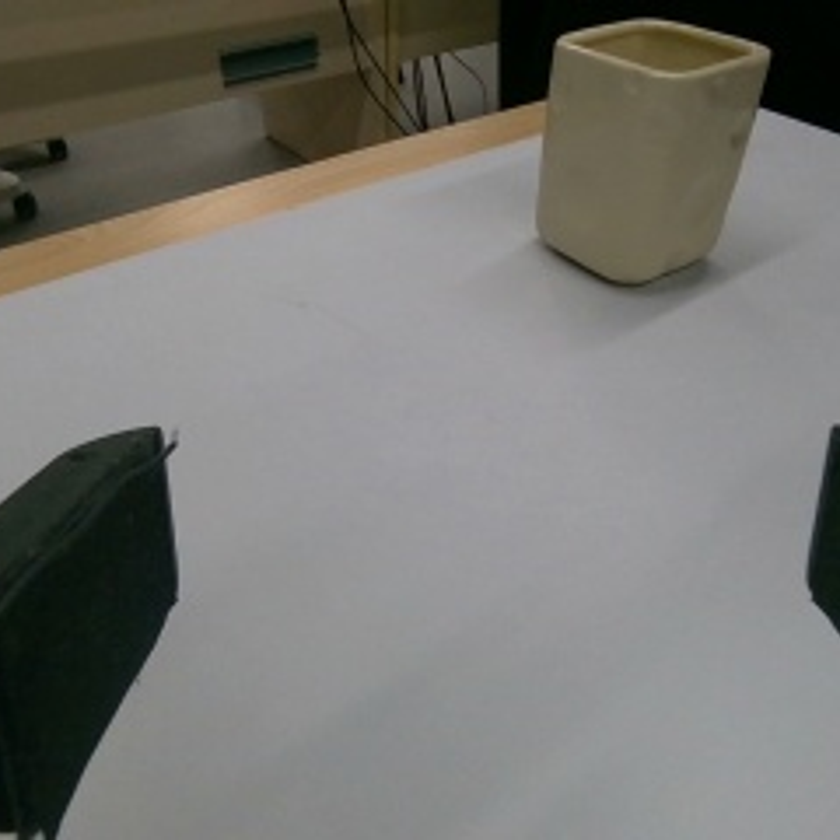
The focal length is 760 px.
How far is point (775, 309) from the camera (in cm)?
37.9
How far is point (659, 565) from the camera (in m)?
0.259
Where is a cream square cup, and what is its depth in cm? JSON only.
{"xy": [656, 78], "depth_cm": 32.2}
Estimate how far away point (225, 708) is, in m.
0.219
